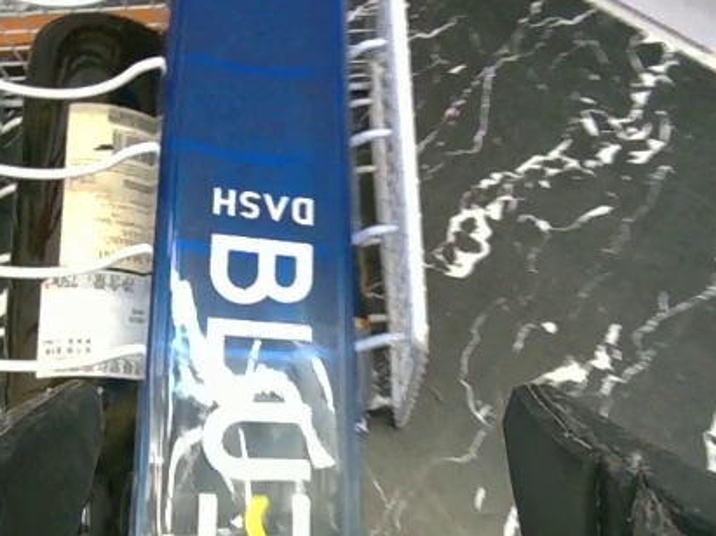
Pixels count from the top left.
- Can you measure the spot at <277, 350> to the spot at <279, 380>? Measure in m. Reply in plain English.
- My estimate is 0.007 m.
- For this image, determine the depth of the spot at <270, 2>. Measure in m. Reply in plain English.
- It's about 0.217 m away.
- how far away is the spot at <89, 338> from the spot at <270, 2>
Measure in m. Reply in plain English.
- Estimated: 0.140 m.
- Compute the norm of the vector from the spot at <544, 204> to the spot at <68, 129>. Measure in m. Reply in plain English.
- Just about 0.227 m.
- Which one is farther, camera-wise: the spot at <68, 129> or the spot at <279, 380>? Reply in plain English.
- Looks like the spot at <68, 129>.
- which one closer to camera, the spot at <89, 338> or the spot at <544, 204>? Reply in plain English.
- Looks like the spot at <89, 338>.
